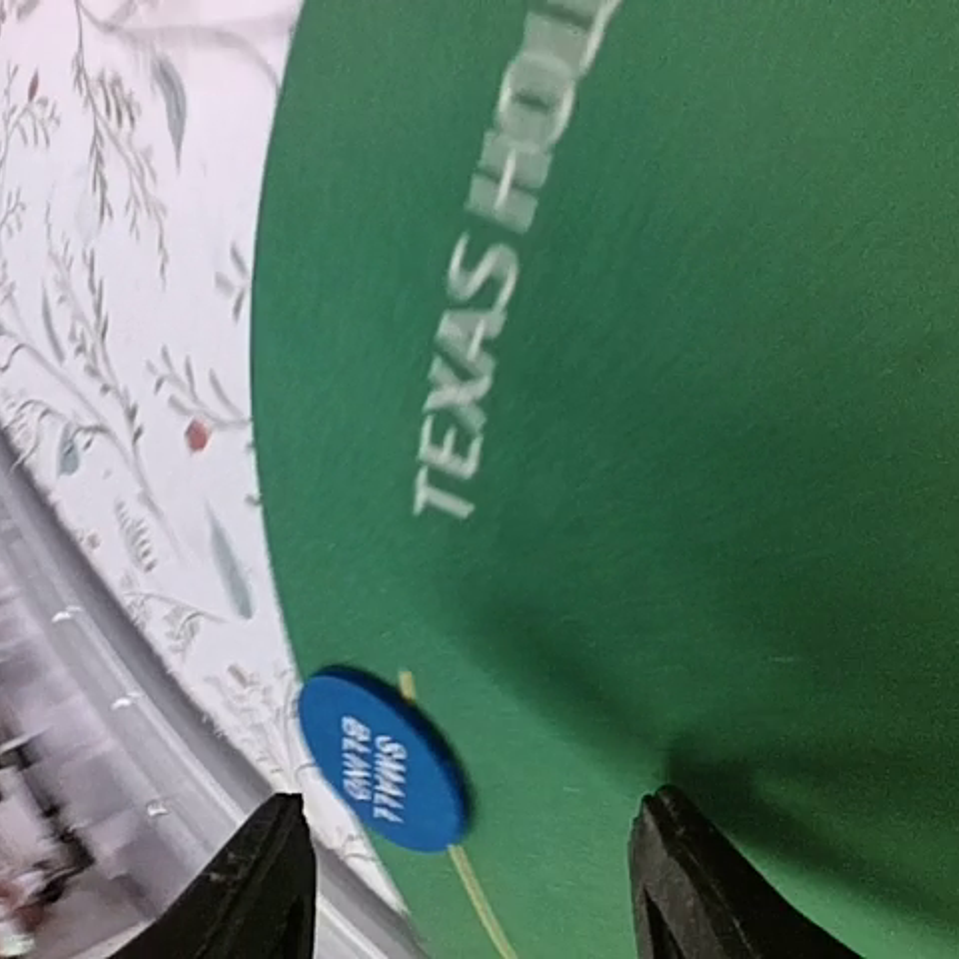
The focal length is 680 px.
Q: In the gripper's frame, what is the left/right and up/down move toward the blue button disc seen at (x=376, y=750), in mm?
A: Left 19 mm and down 22 mm.
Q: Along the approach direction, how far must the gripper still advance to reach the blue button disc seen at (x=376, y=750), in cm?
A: 3.5 cm.
